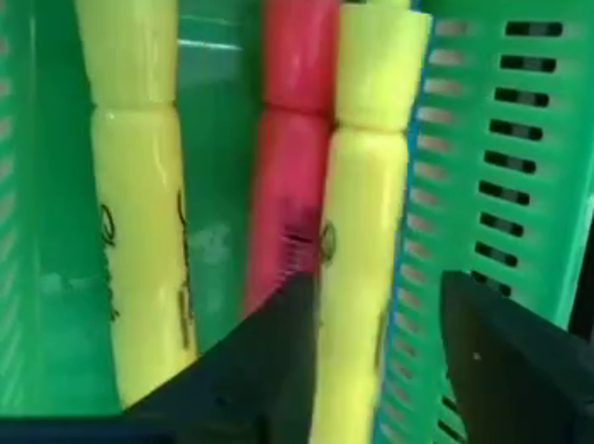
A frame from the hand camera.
> Could you work out how far sideways the hand needs to shift to line up with the yellow marker @ (365, 160)?
left 0.4 cm
> Tell me the along-axis distance from the gripper's tips to the yellow marker @ (365, 160).
about 1.5 cm
